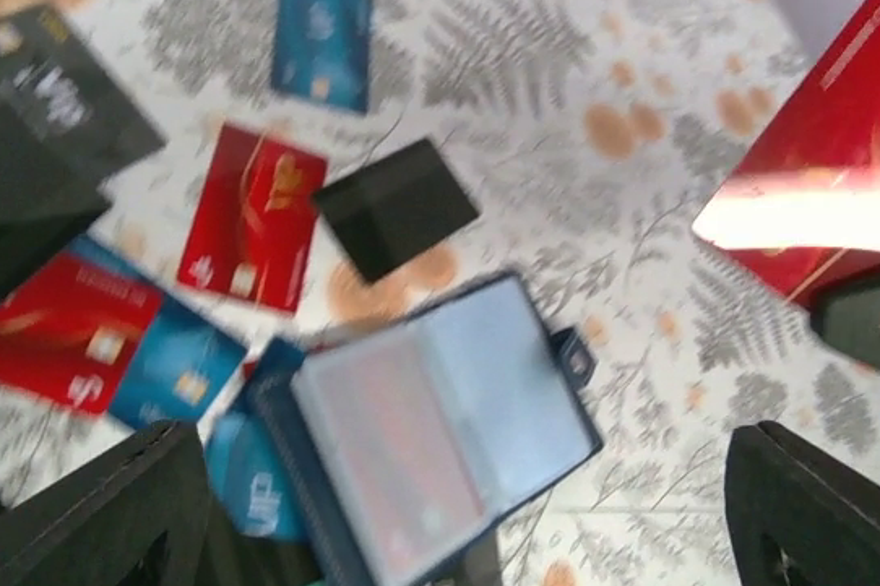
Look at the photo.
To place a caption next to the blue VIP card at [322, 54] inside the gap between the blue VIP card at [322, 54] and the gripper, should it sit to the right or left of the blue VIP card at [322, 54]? Right
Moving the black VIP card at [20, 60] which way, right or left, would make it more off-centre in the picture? Left
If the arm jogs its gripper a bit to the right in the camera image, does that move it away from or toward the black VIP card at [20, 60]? Away from
